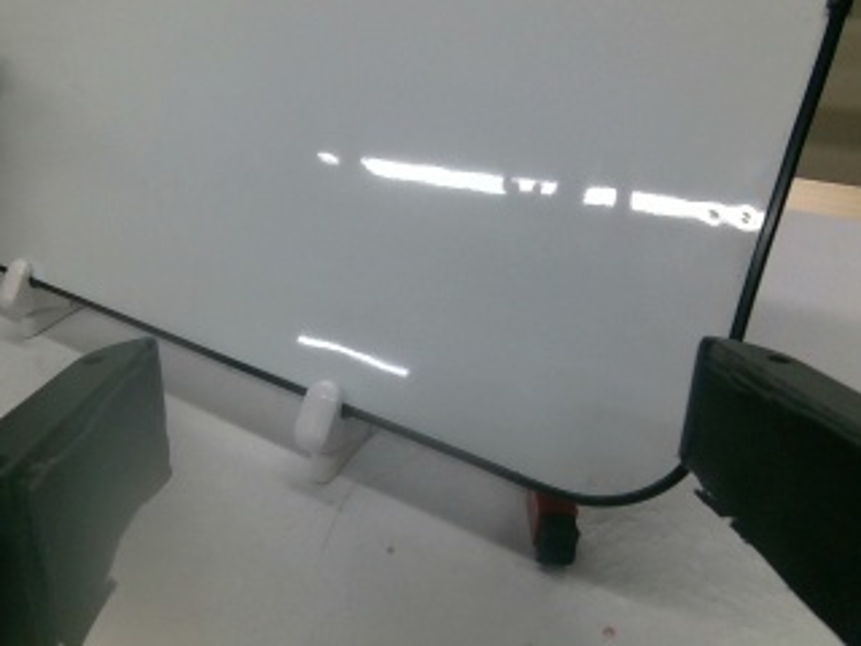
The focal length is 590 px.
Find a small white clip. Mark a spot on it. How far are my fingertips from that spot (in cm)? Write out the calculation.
Where the fingertips would meet: at (416, 356), depth: about 11.2 cm
Small white clip: at (36, 308), depth: about 26.9 cm
Ahead = object depth - fingertip depth = 26.9 - 11.2 = 15.7 cm
Right of the fingertips: about -16.3 cm
Down from the fingertips: about -1.3 cm
Straight-line distance = sqrt(ahead^2 + right^2 + down^2) = sqrt(15.7^2 + (-16.3)^2 + (-1.3)^2) = 22.7 cm
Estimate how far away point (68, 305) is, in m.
0.281
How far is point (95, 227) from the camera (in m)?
0.245
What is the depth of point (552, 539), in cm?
16.4
